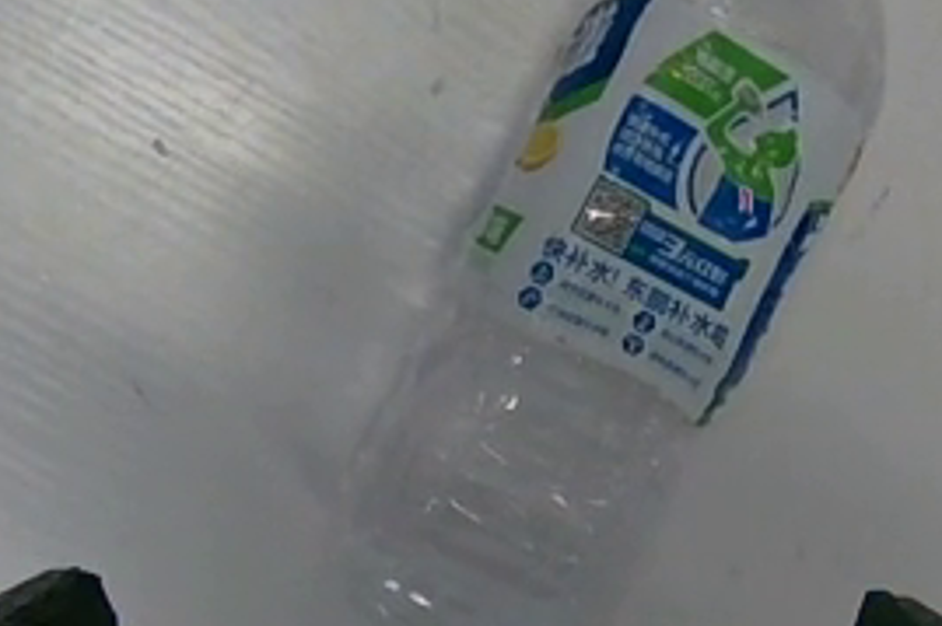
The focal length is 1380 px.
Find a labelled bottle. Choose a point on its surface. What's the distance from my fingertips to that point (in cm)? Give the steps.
Where the fingertips would meet: at (472, 607), depth ≈ 14.9 cm
Labelled bottle: at (681, 169), depth ≈ 26.5 cm
Forward = object depth - fingertip depth = 26.5 - 14.9 = 11.6 cm
Right of the fingertips ≈ 3.5 cm
Down from the fingertips ≈ -7.1 cm
Distance = sqrt(forward^2 + right^2 + down^2) = sqrt(11.6^2 + 3.5^2 + (-7.1)^2) = 14.0 cm
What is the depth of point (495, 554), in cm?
27.6
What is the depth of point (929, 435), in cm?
34.9
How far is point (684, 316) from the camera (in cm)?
26.9
